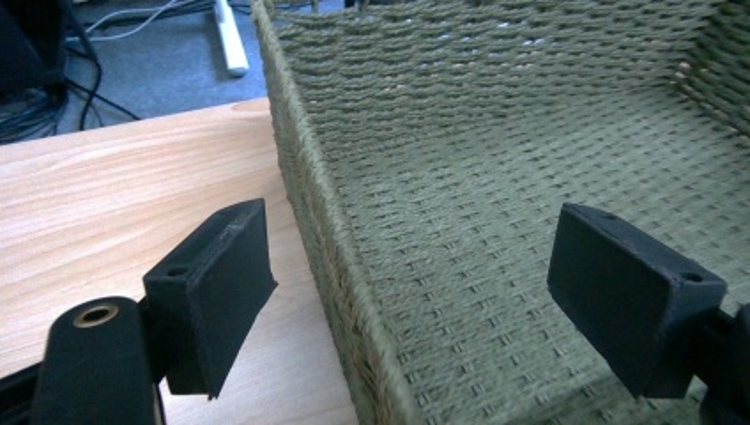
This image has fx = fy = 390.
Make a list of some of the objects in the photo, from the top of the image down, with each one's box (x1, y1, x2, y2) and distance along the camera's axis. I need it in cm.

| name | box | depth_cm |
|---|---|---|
| green woven basket | [253, 0, 750, 423] | 29.5 |
| white power strip | [214, 0, 249, 78] | 137.3 |

